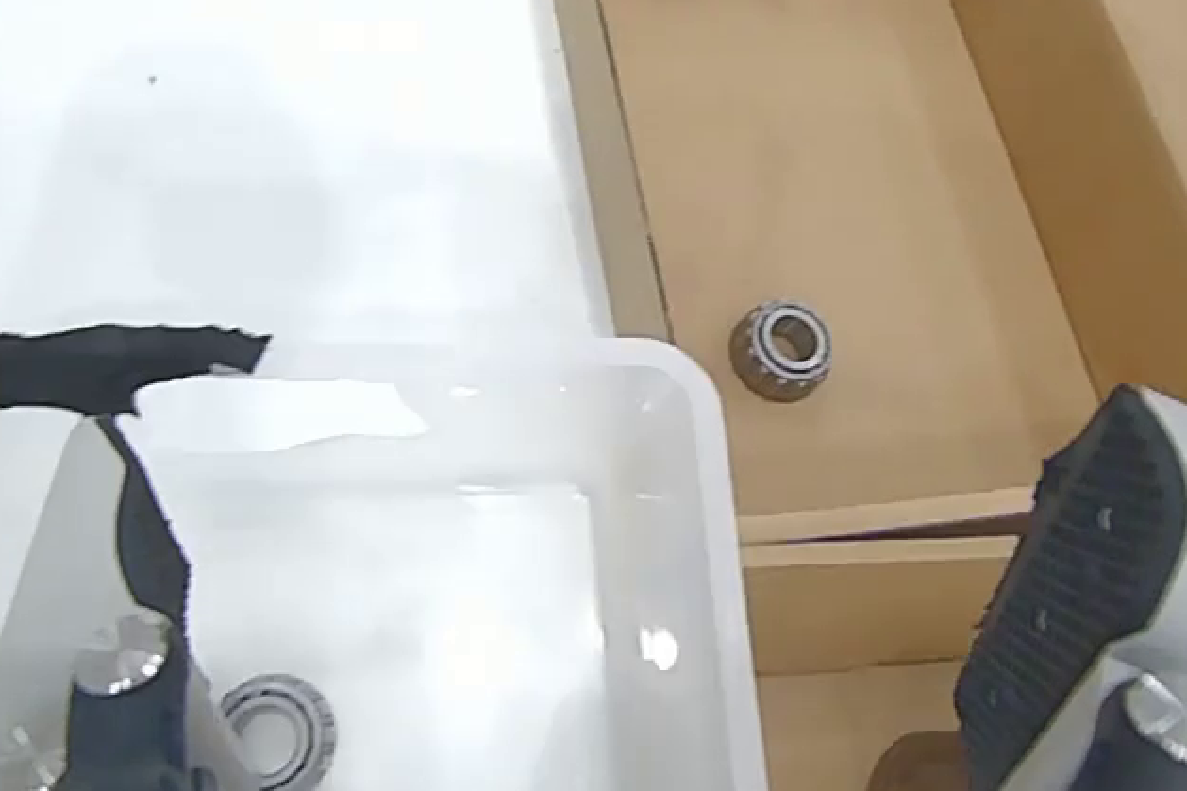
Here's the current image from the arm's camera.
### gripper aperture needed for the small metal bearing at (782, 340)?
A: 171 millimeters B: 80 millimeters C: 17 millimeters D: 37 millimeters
D

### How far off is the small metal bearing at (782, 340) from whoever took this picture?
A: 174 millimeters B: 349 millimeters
B

